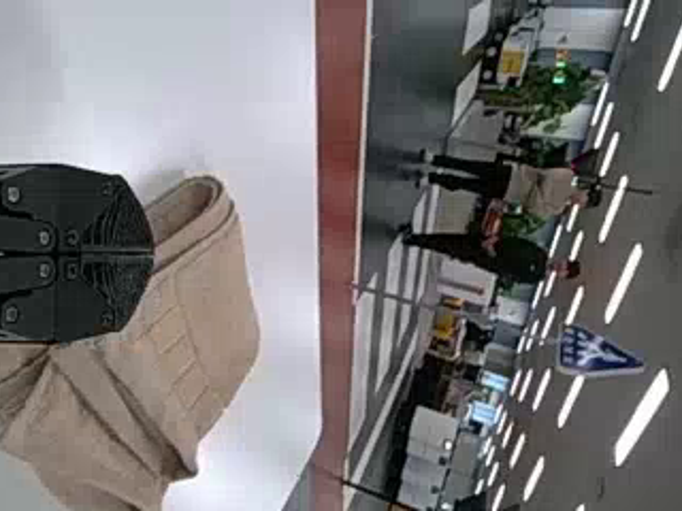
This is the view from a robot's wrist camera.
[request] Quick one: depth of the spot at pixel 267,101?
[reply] Roughly 434mm.
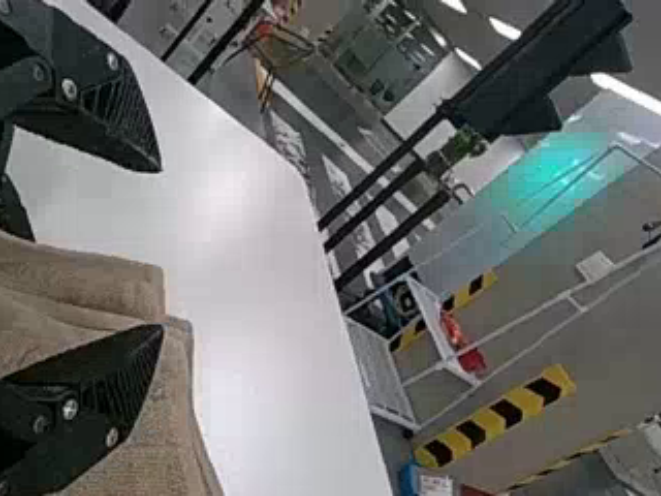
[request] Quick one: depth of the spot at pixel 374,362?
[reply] Roughly 2313mm.
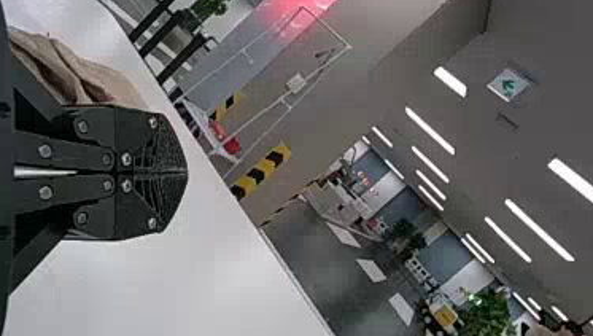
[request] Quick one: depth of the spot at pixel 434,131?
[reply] Roughly 6342mm.
